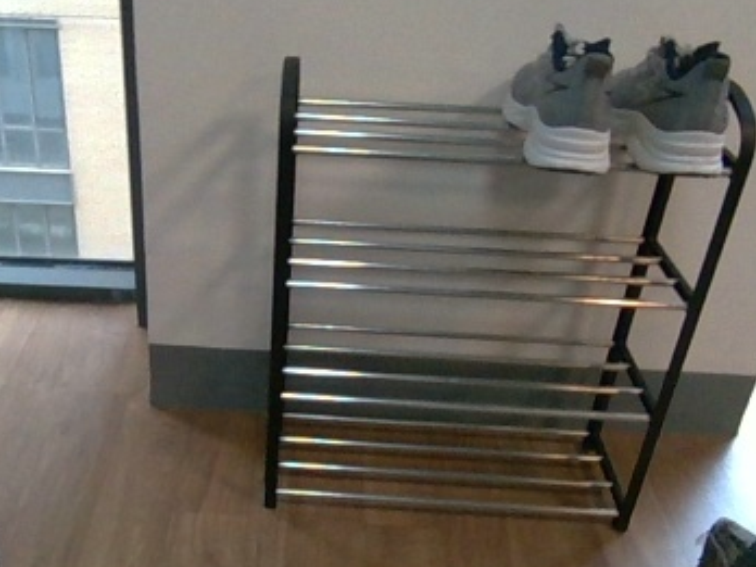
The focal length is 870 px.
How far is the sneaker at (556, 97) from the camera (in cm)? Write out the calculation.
Real size ≈ 13.7 cm
Edges: (555, 167), (558, 26)
Apparent size = sqrt((558 - 555)^2 + (167 - 26)^2) = 141 px
Distance from the camera = focal length * real size / apparent size = 870 * 13.7 / 141 = 84.5 cm
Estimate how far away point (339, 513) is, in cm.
107.1
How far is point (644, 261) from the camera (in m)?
1.127
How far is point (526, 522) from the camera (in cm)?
105.5
